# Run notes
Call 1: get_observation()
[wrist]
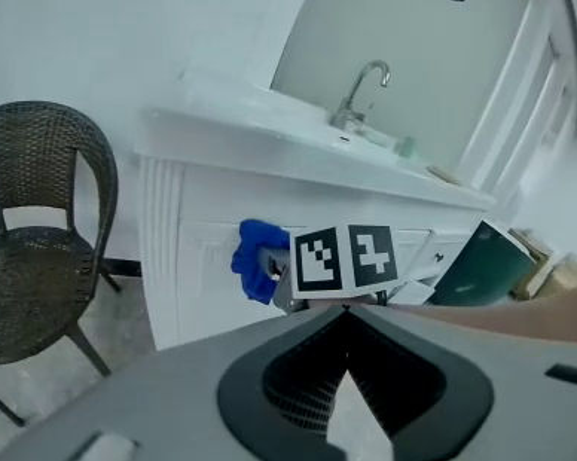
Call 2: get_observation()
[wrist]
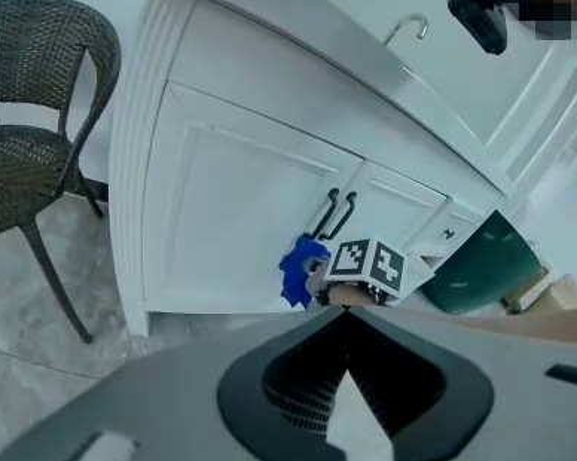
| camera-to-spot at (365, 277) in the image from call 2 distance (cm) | 24.9 |
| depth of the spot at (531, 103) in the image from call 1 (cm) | 108.9 |
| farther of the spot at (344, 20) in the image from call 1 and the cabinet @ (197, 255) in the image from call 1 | spot at (344, 20) in the image from call 1 |
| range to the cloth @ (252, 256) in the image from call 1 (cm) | 33.9 |
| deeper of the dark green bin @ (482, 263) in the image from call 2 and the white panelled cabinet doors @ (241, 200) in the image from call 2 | dark green bin |
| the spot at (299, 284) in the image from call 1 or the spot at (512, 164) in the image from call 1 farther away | spot at (512, 164) in the image from call 1 |
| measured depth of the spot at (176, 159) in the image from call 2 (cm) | 28.2 |
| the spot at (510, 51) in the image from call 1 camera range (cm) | 81.5 |
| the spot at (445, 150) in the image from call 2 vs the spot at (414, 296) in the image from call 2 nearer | spot at (445, 150) in the image from call 2 |
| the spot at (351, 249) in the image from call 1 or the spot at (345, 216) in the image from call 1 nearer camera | spot at (351, 249) in the image from call 1 |
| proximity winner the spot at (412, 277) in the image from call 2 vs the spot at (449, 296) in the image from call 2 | spot at (412, 277) in the image from call 2 |
